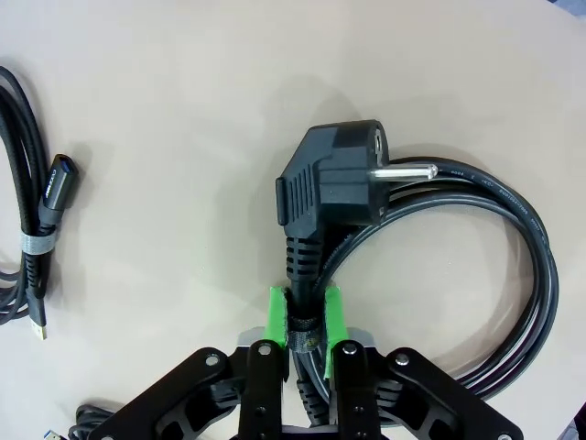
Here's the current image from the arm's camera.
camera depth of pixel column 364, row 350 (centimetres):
9.9
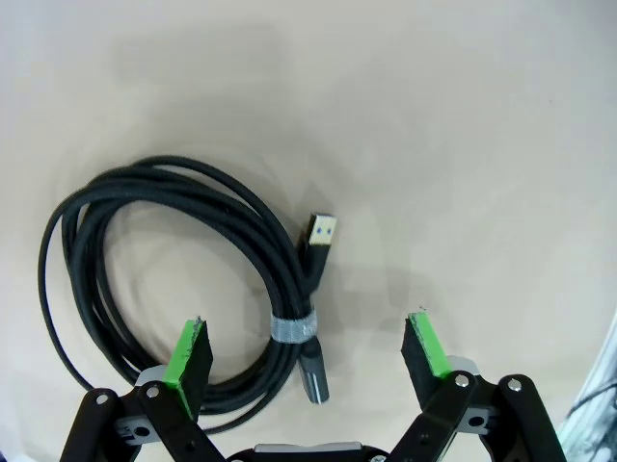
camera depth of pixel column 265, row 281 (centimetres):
13.4
